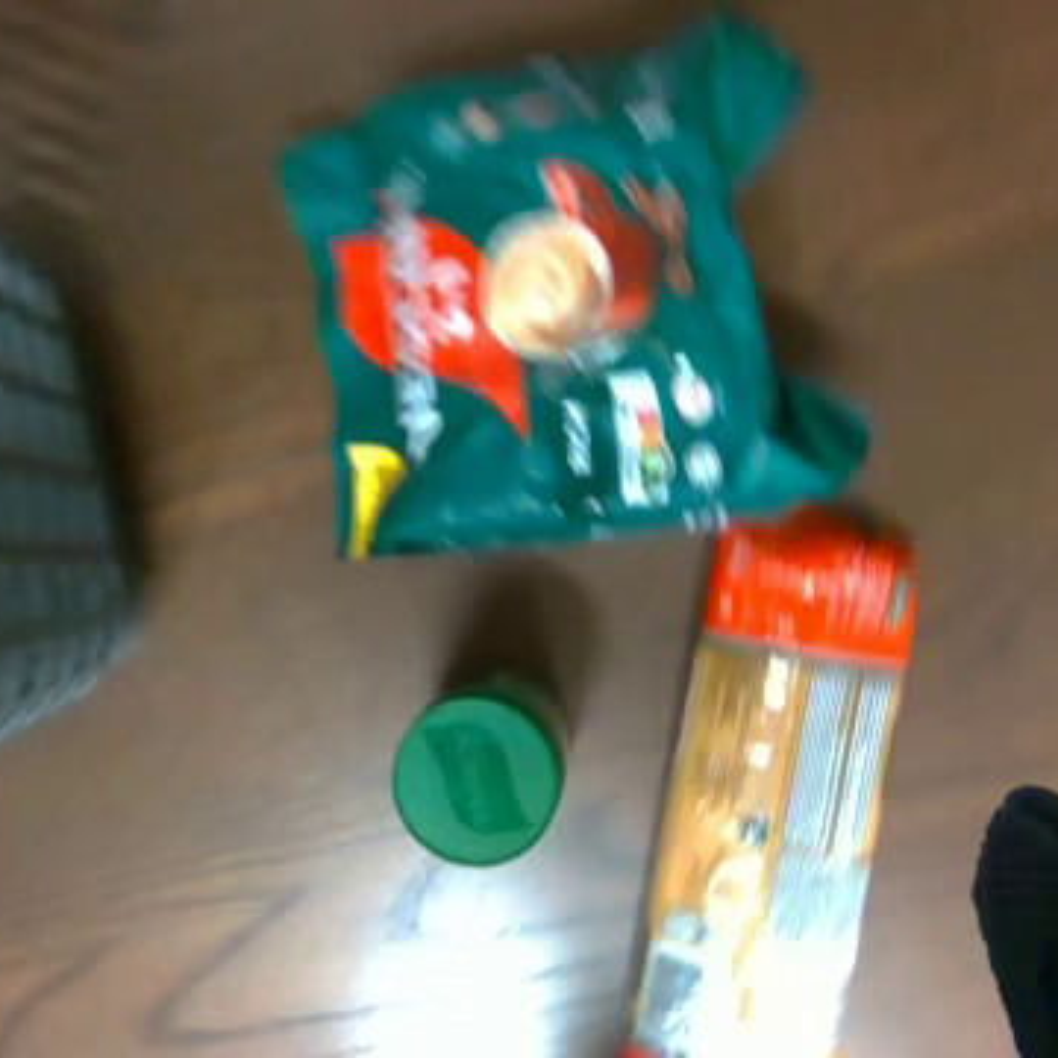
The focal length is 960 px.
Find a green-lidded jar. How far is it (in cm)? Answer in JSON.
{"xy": [483, 747], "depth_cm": 36.8}
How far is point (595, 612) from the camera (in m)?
0.442
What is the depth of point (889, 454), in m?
0.421
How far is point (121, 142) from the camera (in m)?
0.482
